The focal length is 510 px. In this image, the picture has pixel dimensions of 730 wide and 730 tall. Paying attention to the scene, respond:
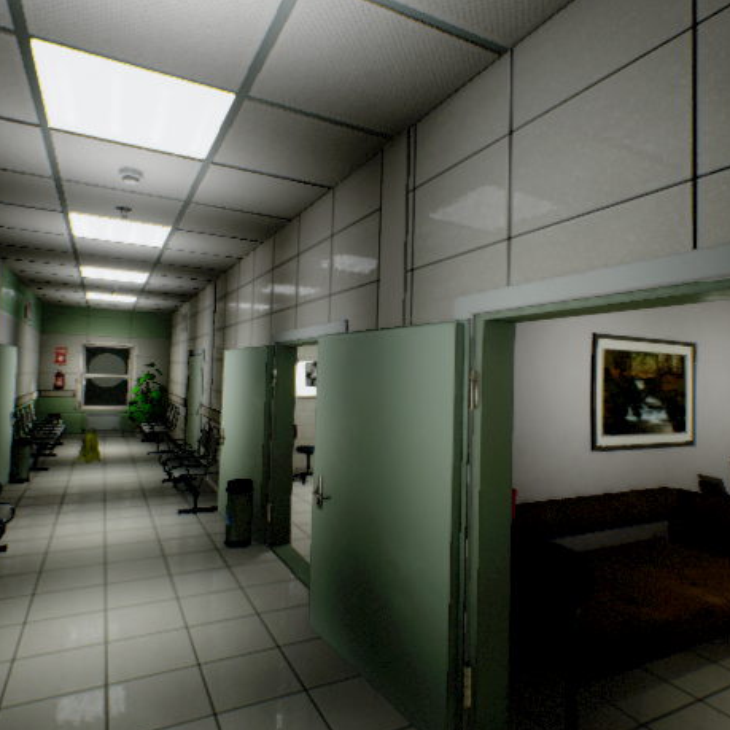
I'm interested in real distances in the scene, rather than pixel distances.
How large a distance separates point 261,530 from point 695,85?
4.94m

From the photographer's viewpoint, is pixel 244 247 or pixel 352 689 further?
pixel 244 247

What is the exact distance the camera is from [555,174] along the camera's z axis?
81.0 inches

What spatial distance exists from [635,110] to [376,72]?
1.29 meters

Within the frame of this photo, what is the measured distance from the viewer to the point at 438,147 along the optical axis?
281 cm

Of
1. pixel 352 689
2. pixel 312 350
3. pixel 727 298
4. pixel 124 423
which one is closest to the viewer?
pixel 727 298

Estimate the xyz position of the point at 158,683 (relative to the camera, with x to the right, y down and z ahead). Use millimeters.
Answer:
(-1175, 1806, 2941)

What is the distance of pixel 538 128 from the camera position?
7.05 ft

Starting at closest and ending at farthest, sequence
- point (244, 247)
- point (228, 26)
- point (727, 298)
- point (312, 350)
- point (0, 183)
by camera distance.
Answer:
point (727, 298)
point (228, 26)
point (0, 183)
point (244, 247)
point (312, 350)

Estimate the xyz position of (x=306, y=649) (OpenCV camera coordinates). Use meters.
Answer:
(-0.38, 1.84, 3.34)

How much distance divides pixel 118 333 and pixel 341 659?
12156 millimetres

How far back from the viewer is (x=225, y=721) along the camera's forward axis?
264cm

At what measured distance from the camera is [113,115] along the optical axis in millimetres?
3012

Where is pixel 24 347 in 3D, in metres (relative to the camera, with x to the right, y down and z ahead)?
(-6.70, -0.35, 10.03)

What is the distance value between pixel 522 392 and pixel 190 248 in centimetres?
458

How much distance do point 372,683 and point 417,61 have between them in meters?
3.29

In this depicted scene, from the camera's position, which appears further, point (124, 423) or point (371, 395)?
point (124, 423)

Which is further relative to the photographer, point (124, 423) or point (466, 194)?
point (124, 423)

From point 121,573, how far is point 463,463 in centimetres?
355

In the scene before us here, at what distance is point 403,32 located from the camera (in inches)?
86.6

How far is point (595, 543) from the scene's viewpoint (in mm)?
3870

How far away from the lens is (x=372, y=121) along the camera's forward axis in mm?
2991

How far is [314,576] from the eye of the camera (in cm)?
356
